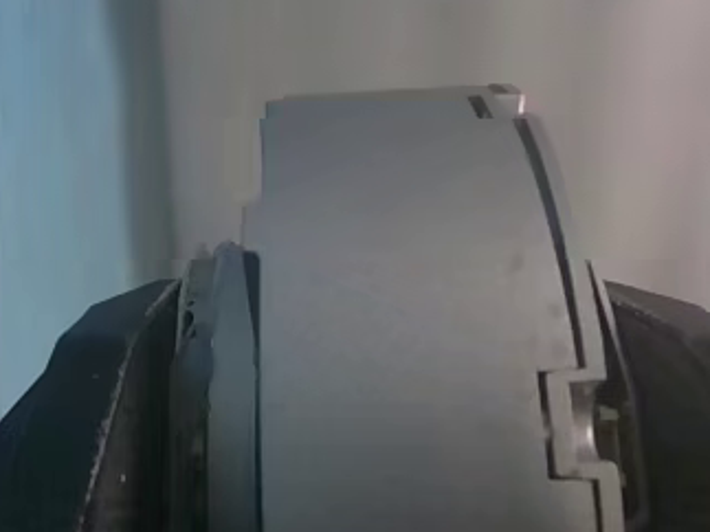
Give me the range from the camera to pixel x=385, y=427.
(A) 0.072 m
(B) 0.103 m
Answer:
(A)
Camera distance of the housing at x=405, y=425?
(A) 0.035 m
(B) 0.072 m
Answer:
(B)
camera to pixel x=449, y=220 distance pls
(A) 0.047 m
(B) 0.083 m
Answer:
(B)
What distance separates pixel x=442, y=418 from the camera?
(A) 0.115 m
(B) 0.072 m
Answer:
(B)
Depth to pixel x=31, y=5, please.
(A) 0.304 m
(B) 0.476 m
Answer:
(A)
depth from camera for pixel x=355, y=214
(A) 0.270 m
(B) 0.084 m
(C) 0.150 m
Answer:
(B)
Estimate the camera's range to pixel x=651, y=385.
(A) 0.081 m
(B) 0.178 m
Answer:
(A)
